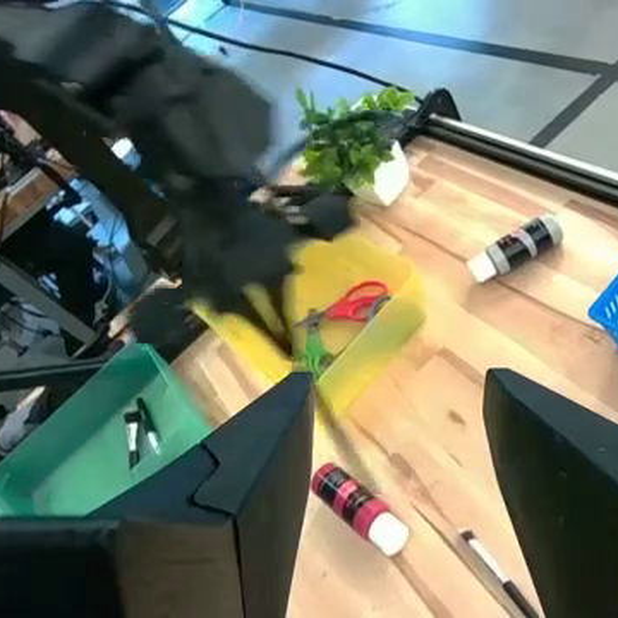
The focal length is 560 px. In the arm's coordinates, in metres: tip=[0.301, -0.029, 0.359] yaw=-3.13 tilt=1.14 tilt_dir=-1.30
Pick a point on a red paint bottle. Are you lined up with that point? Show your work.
Red paint bottle: pixel (357, 507)
Going straight down, the gripper lands: below the picture
Offset right in the picture ≈ -0.193 m
Offset up in the picture ≈ 0.125 m
Picture right, in the arm's axes = (cos(yaw), sin(yaw)) = (cos(-3.13), sin(-3.13)) = (-1.000, -0.012)
Picture up, in the arm's axes = (-sin(yaw), cos(yaw)) = (0.012, -1.000)
Move = offset right * picture right + offset up * picture up = -0.193 * (-1.000, -0.012) + 0.125 * (0.012, -1.000) = (0.195, -0.123) m
New position = tip + move = (0.301, -0.029) + (0.195, -0.123) = (0.496, -0.152) m
Distance to move = sqrt(0.195^2 + (-0.123)^2) = 0.231 m
Lined up (within 0.02 m)? 0.231 >= 0.02, so no
